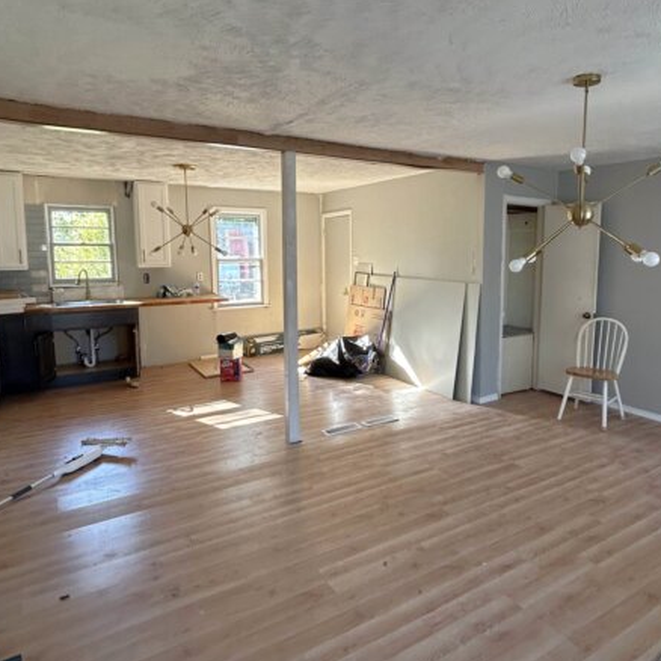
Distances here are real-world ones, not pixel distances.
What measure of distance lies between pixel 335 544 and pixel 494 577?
2.70ft

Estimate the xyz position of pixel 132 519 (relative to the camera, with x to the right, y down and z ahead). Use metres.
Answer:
(-1.15, 1.10, 2.99)

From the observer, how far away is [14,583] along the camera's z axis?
2477 millimetres

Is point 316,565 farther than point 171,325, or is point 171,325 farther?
point 171,325

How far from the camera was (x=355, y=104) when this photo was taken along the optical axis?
2789 millimetres

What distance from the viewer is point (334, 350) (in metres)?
6.16

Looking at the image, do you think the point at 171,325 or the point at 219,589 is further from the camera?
the point at 171,325

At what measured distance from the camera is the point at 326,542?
2692 mm

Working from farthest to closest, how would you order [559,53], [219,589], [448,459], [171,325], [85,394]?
[171,325] > [85,394] > [448,459] > [219,589] > [559,53]

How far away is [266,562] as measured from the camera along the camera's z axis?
2.55 meters

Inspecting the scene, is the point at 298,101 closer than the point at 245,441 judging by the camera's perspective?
Yes

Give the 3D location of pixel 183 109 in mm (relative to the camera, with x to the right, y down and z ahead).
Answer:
(-902, -1374, 2974)

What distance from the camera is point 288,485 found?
3338 mm

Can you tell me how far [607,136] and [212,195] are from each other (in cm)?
512

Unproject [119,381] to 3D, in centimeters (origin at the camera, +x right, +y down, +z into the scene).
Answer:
(-250, 59, 603)

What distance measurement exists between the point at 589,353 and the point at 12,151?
18.5 ft

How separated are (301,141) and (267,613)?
10.2 ft

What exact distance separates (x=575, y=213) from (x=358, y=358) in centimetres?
388

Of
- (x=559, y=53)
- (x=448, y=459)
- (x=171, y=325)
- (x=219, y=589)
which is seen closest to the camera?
(x=559, y=53)

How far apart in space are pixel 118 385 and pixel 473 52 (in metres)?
5.27

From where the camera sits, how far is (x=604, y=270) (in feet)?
15.0

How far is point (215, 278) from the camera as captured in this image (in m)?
7.12

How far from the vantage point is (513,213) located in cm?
551
